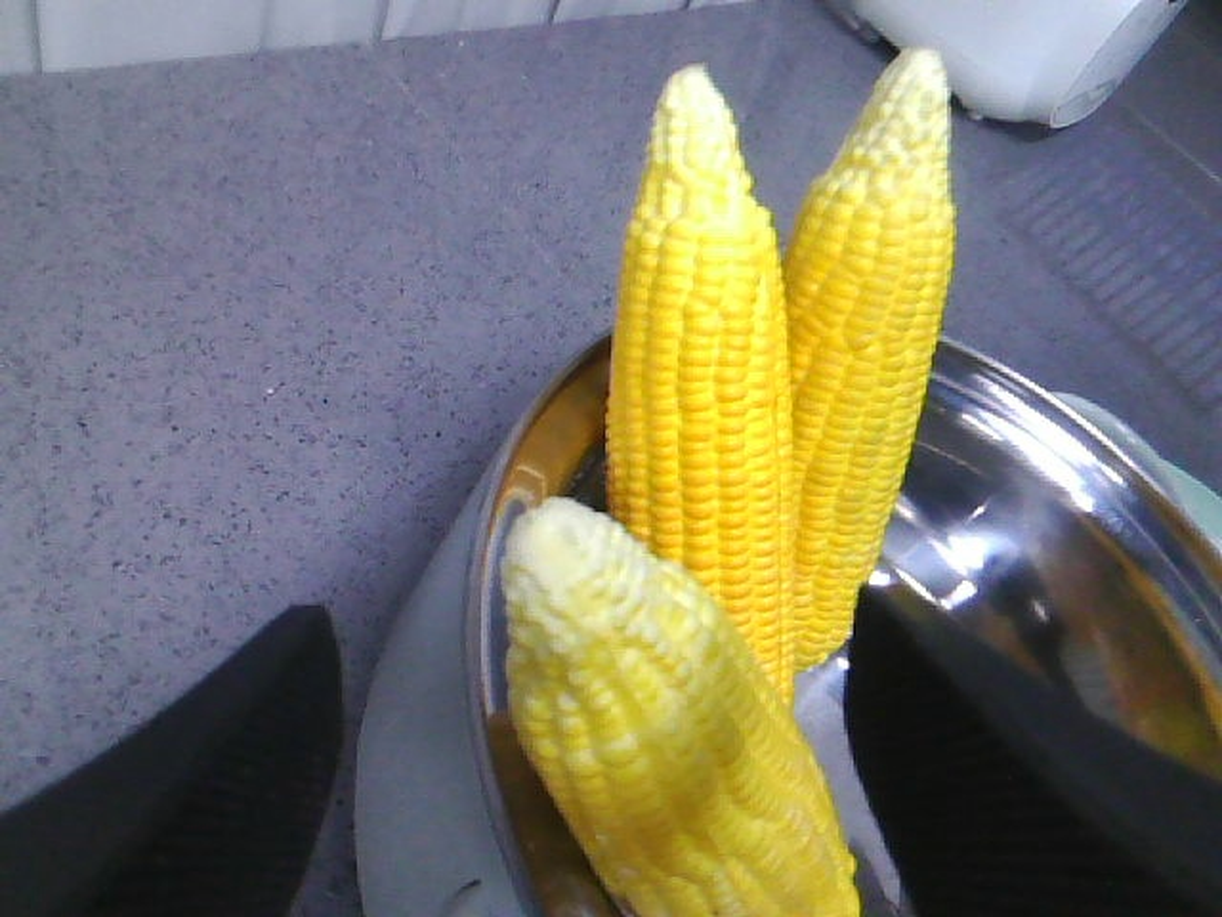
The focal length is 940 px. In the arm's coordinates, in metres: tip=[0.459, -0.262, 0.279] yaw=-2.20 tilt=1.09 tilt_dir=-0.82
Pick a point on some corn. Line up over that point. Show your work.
Corn: pixel (673, 759)
Spot straight below the gripper: (396, 866)
Error right in the picture ≈ 0.026 m
Error up in the picture ≈ -0.001 m
Picture right, in the arm's axes = (cos(yaw), sin(yaw)) = (cos(-2.20), sin(-2.20)) = (-0.589, -0.808)
Picture up, in the arm's axes = (-sin(yaw), cos(yaw)) = (0.808, -0.589)
Move = error right × picture right + error up × picture up = 0.026 × (-0.589, -0.808) + (-0.001) × (0.808, -0.589) = (-0.016, -0.020) m
Target = tip + move = (0.459, -0.262) + (-0.016, -0.020) = (0.443, -0.282) m
Distance to move = √((-0.016)² + (-0.020)²) = 0.026 m
Already lined up (within 0.02 m)? 0.026 ≥ 0.02, so no
